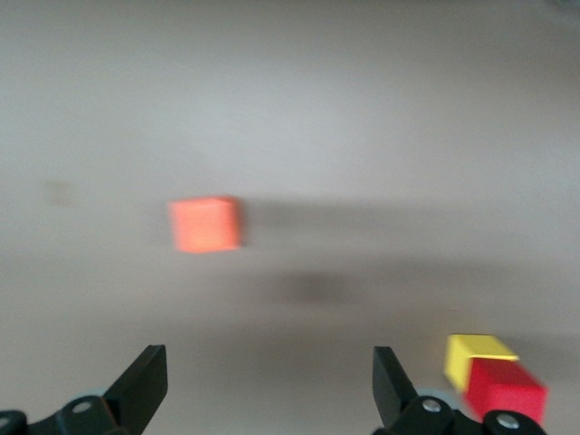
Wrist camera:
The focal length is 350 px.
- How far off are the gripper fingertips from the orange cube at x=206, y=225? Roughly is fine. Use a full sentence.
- The straight-line distance between the gripper tips and the orange cube at x=206, y=225 is 8 inches.
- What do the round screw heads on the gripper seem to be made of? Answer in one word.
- Metal
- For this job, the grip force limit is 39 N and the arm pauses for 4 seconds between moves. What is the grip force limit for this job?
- The grip force limit is 39 N.
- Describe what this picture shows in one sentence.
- A black two-fingered gripper is above a plain grey surface with an orange cube near the middle and a yellow and a red block close together at the lower right.
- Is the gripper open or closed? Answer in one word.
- Open
